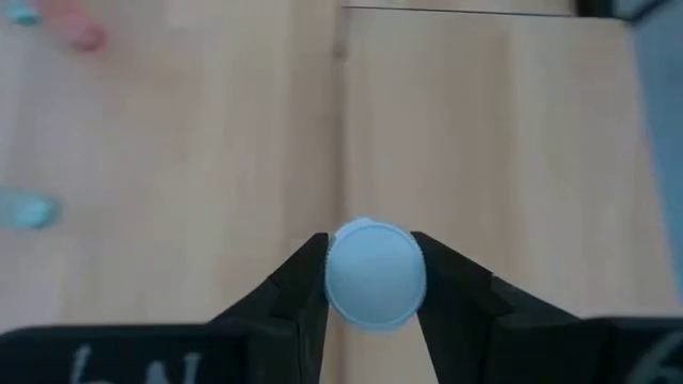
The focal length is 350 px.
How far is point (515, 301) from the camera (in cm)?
6.4
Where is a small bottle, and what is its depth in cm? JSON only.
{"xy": [29, 209], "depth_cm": 22.9}
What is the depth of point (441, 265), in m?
0.08
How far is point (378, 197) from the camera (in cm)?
20.4
